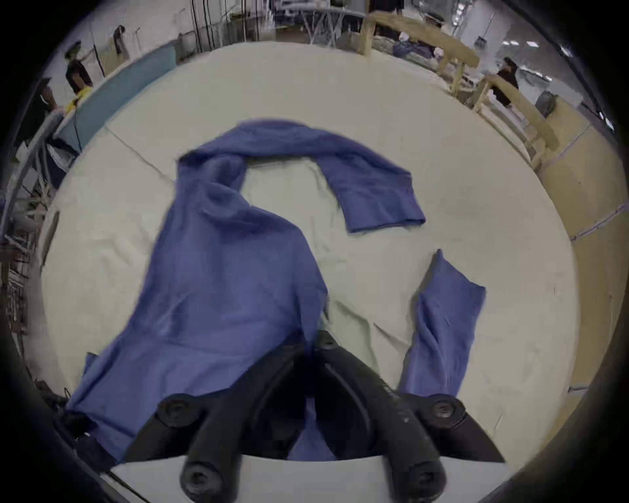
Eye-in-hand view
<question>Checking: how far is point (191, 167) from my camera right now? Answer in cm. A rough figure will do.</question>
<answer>About 14 cm from the camera.</answer>
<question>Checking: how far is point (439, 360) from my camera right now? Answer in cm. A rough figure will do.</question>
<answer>About 10 cm from the camera.</answer>
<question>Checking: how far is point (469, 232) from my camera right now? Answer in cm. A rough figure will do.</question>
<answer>About 17 cm from the camera.</answer>
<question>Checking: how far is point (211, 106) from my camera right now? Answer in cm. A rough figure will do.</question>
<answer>About 20 cm from the camera.</answer>
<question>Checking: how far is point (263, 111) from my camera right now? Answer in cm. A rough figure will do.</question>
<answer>About 19 cm from the camera.</answer>
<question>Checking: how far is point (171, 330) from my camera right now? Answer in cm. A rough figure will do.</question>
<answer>About 10 cm from the camera.</answer>
